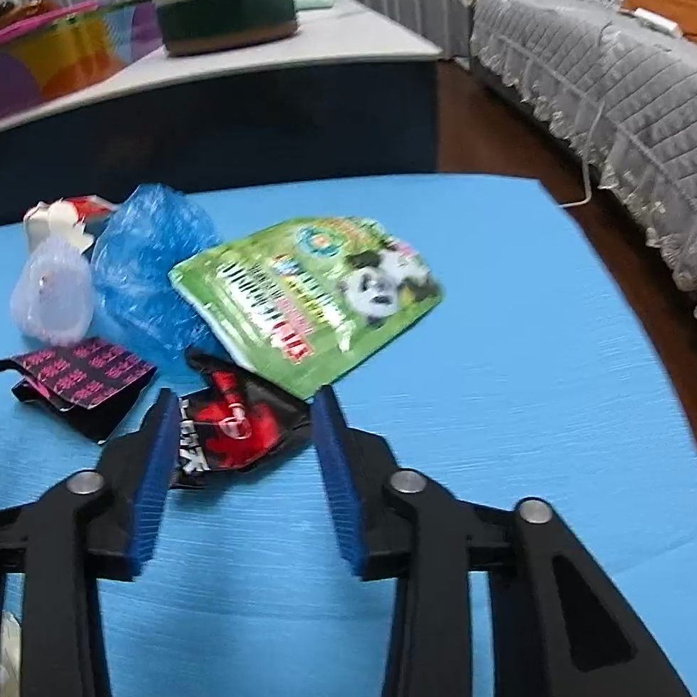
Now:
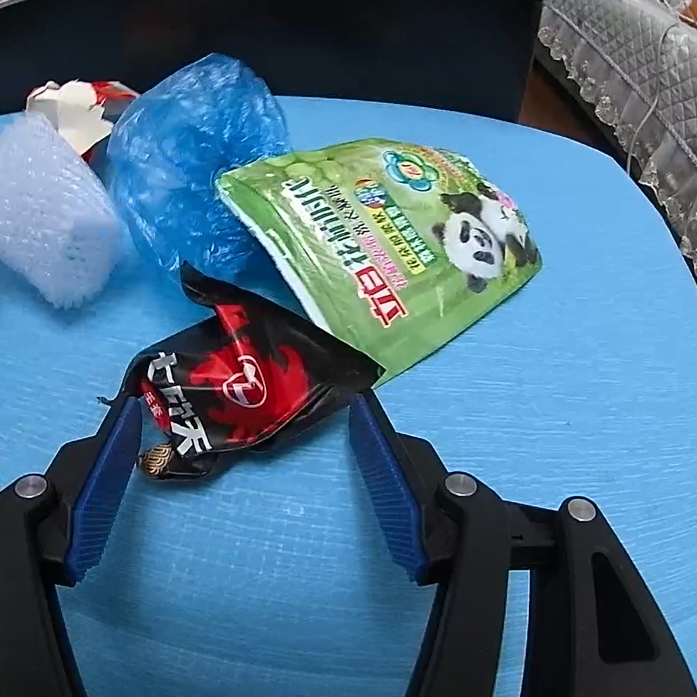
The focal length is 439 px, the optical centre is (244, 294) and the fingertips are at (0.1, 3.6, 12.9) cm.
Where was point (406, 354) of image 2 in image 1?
[315, 381]
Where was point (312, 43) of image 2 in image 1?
[247, 140]
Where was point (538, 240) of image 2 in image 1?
[439, 276]
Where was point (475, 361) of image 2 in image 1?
[379, 381]
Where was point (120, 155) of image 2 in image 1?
[103, 283]
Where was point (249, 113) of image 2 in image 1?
[181, 223]
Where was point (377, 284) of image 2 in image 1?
[289, 333]
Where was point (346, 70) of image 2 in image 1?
[284, 156]
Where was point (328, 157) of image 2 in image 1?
[252, 242]
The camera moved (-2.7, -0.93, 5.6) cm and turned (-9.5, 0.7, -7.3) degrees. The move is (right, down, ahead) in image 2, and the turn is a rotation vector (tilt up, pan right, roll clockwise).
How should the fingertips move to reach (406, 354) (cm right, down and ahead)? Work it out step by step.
In image 1: (315, 381)
Lens distortion: small
Without the rotation = (315, 381) rotated by (9.5, -0.7, 7.3) degrees = (301, 315)
Parallax in x = 301 - 406 = -105 px
Pixels from centre = 301 - 244 = 57 px
Depth = (focal length · move right - pixels from centre · move ahead) / parallax = (439 · (-2.7) - 57 · 5.6) / (-105) = (-1185.3 - 319.2) / (-105) = -1504.5 / (-105) = 14.3 cm
Right of the camera ≈ 5.6 cm
Down from the camera ≈ 2.1 cm
From the fingertips = (right, down, depth) - fingertips = (5.6, 2.1, 14.3) - (0.1, 3.6, 12.9) = (5.5, -1.5, 1.4) cm
Would closing now pinch that exact spot? no
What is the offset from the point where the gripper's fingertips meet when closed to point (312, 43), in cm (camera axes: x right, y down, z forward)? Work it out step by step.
In image 1: (247, 140)
Lens distortion: too large to triangulate
Depth ≈ 24.9 cm
Right of the camera ≈ 4.4 cm
Down from the camera ≈ -16.3 cm
From the fingertips = (right, down, depth) - fingertips = (4.4, -16.3, 24.9) - (0.1, 3.6, 12.9) = (4.3, -19.9, 12.0) cm
Would closing now pinch that exact spot? no
